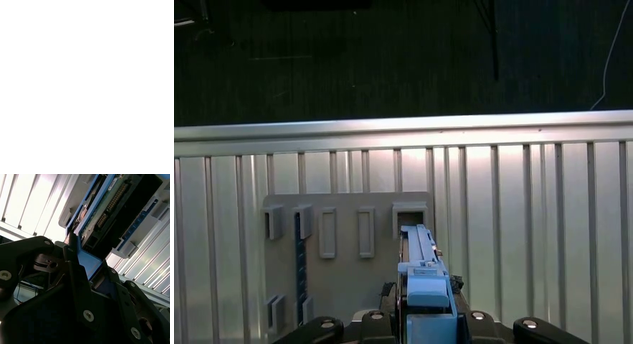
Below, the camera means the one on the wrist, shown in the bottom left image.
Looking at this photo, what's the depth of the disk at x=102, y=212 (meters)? Around 0.131 meters.
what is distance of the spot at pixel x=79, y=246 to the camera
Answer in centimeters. 14.0 centimeters from the camera.
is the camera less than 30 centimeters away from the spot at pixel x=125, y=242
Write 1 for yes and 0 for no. 0
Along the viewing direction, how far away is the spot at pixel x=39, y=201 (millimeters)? I'd estimate 304 millimeters.
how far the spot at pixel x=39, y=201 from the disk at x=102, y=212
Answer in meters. 0.226 meters
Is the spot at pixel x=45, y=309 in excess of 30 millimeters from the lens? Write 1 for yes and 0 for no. 1
